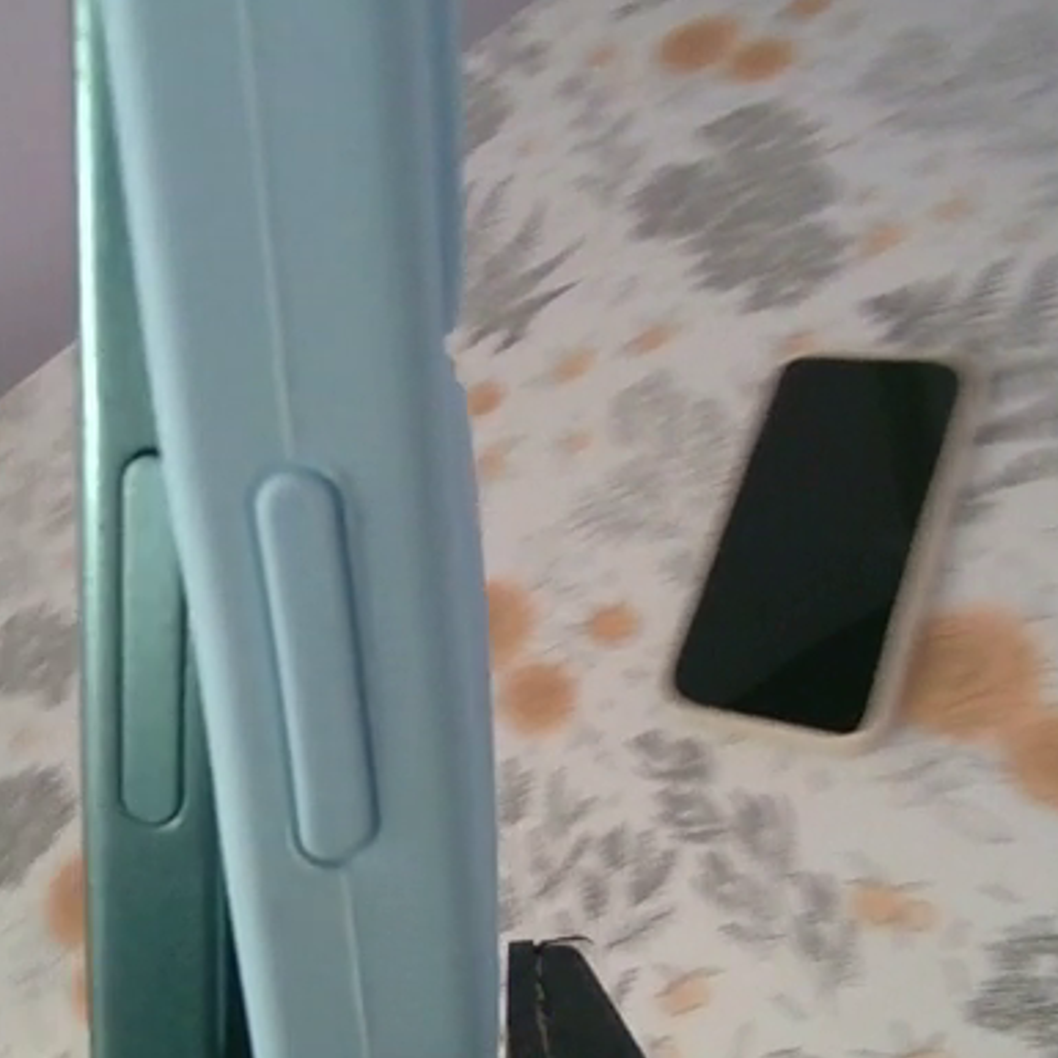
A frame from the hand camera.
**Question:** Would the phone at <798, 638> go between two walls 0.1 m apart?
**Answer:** yes

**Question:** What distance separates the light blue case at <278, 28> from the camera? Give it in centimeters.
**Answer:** 4.2 cm

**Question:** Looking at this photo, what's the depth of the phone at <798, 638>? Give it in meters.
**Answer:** 0.383 m

